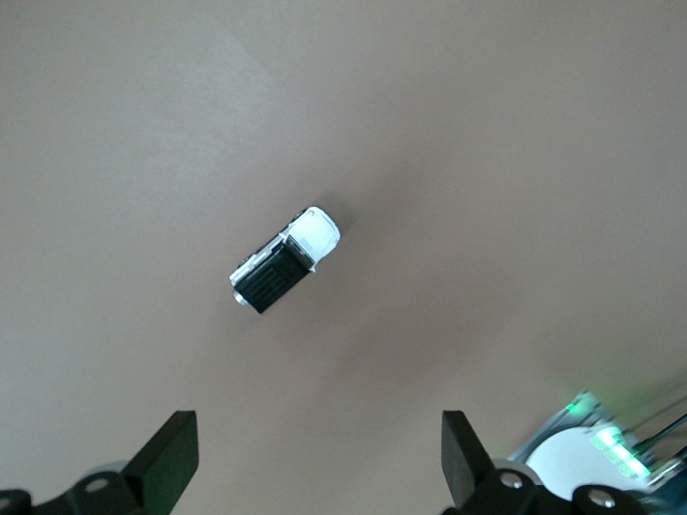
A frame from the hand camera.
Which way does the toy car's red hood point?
The hood is white, pointing to the upper right.
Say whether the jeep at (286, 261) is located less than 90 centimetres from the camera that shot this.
Yes.
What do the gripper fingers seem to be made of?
They seem to be made of black plastic or dark-coated metal.
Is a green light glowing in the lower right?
Yes, it is.
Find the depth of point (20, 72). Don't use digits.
Thirty-eight centimetres.
